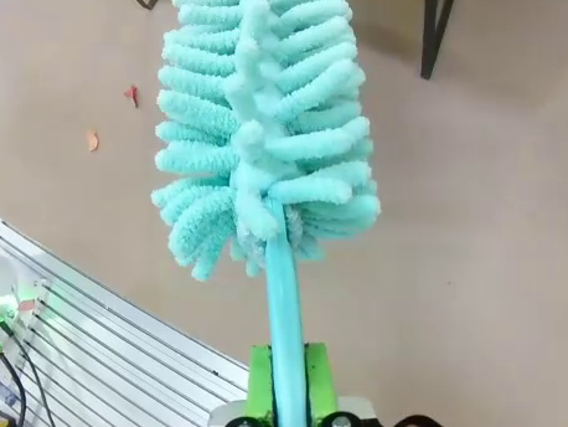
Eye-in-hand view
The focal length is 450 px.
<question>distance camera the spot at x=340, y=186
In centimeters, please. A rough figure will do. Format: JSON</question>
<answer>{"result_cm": 13}</answer>
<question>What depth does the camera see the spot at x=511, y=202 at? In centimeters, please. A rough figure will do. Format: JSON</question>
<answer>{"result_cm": 43}</answer>
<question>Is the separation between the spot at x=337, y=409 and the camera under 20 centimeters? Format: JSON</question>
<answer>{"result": true}</answer>
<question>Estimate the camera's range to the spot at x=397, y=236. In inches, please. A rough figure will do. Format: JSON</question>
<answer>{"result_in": 18}</answer>
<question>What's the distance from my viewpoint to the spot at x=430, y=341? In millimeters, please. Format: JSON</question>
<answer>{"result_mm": 433}</answer>
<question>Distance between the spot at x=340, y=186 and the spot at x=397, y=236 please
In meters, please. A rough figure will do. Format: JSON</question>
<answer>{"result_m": 0.35}</answer>
